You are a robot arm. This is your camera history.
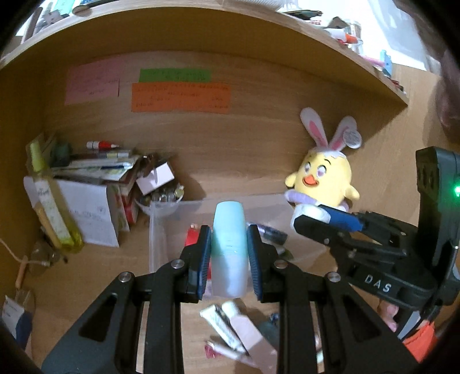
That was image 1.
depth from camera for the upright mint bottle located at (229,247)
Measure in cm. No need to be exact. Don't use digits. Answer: eleven centimetres
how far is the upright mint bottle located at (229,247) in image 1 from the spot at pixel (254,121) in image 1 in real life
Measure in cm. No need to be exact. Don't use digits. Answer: thirty-three centimetres
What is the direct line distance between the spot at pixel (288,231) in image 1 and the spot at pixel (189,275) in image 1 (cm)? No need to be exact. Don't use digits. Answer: thirty-one centimetres
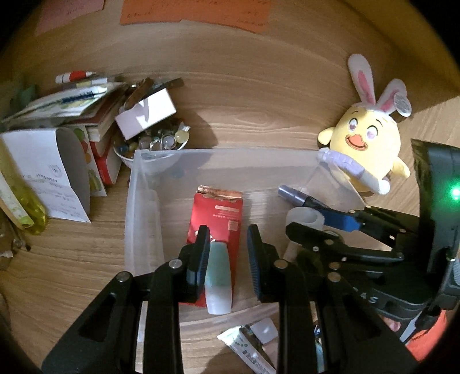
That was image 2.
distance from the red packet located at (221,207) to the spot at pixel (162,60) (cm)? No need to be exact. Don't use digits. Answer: twenty-two centimetres
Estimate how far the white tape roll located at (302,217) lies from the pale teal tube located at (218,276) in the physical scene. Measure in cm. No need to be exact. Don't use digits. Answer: ten centimetres
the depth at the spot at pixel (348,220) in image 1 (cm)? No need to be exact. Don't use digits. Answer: fifteen centimetres
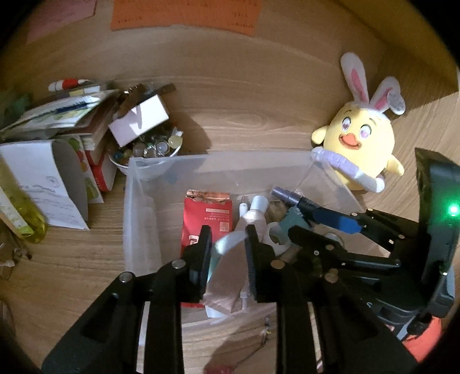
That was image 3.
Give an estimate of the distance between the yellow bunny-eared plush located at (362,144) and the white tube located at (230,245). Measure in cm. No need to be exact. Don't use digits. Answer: twenty-eight centimetres
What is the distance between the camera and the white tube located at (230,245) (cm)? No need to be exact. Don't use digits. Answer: seventeen centimetres
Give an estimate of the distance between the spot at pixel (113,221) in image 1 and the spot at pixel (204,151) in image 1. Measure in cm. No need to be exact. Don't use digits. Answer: twenty-four centimetres
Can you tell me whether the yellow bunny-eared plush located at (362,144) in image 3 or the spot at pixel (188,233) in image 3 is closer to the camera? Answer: the spot at pixel (188,233) in image 3
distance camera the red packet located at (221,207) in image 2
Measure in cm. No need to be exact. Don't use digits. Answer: nineteen centimetres
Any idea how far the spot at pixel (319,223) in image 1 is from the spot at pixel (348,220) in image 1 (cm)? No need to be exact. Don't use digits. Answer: five centimetres
